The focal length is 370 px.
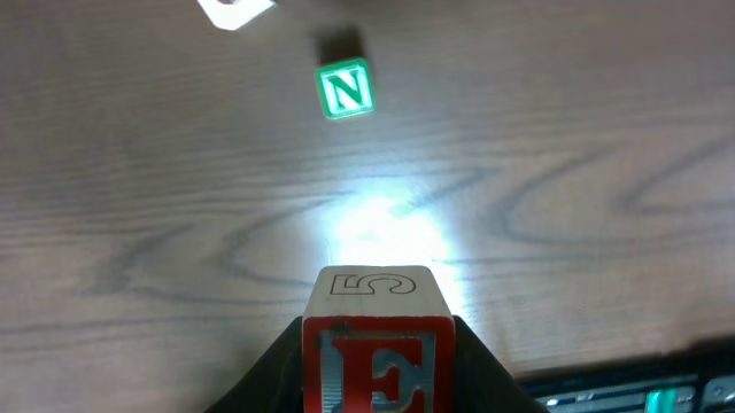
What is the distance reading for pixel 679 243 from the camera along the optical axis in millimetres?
286

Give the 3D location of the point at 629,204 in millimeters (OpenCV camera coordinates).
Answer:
(192, -2, 273)

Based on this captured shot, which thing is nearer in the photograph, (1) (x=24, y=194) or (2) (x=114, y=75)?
(2) (x=114, y=75)

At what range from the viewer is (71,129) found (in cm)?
24.4

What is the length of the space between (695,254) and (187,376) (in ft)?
1.415

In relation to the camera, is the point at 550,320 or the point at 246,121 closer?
the point at 246,121

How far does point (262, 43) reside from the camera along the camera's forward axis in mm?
228

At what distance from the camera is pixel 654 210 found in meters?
0.275

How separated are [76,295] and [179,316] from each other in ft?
0.263

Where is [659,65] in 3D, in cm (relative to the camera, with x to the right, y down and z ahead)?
(18.6, -9.1, 23.8)

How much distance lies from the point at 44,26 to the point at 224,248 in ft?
0.568

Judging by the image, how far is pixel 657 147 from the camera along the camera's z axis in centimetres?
25.8

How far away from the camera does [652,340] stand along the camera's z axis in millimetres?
321

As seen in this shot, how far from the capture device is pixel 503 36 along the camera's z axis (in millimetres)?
229

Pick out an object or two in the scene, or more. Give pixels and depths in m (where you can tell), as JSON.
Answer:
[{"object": "white-faced cube", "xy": [236, 9]}, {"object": "brown wooden table", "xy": [597, 230], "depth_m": 0.280}]

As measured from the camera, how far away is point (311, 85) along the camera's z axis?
9.35 inches

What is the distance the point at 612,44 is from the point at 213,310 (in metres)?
0.342

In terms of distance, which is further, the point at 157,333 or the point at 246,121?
the point at 157,333
